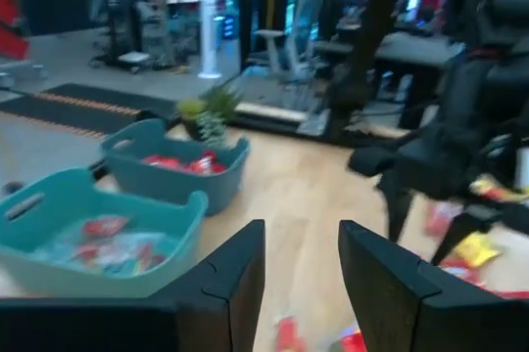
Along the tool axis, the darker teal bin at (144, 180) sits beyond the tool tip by 31.9 cm.
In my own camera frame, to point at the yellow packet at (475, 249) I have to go down.
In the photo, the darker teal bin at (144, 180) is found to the left of the gripper.
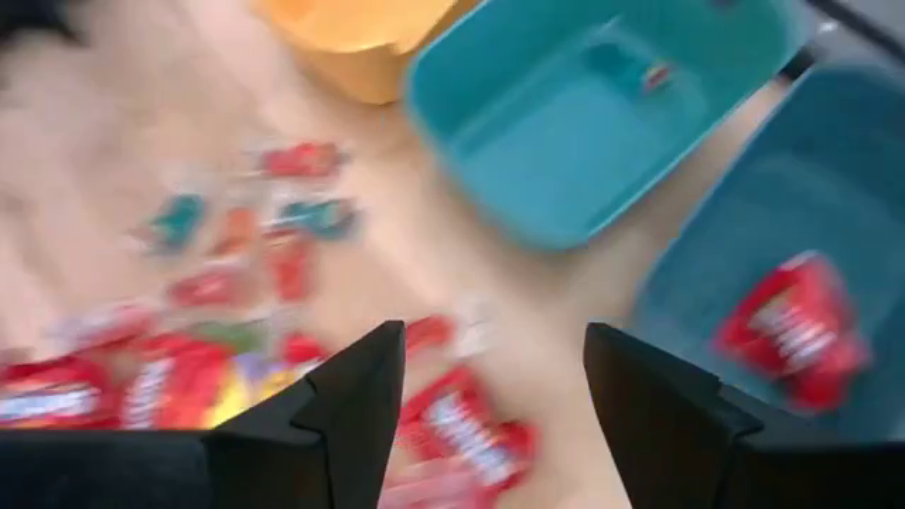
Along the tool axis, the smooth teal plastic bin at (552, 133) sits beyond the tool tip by 24.3 cm.
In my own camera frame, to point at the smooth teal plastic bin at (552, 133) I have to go up.
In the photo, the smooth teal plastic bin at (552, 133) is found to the right of the gripper.
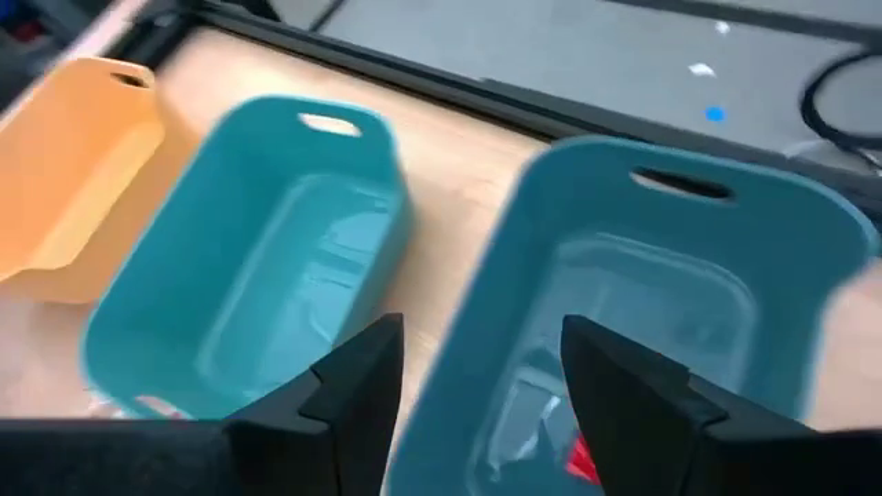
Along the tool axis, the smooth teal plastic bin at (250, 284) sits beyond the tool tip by 21.2 cm.
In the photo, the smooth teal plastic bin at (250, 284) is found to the left of the gripper.
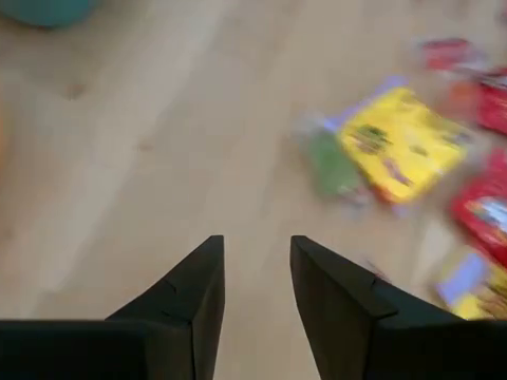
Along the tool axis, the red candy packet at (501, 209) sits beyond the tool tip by 12.7 cm.
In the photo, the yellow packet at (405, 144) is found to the right of the gripper.
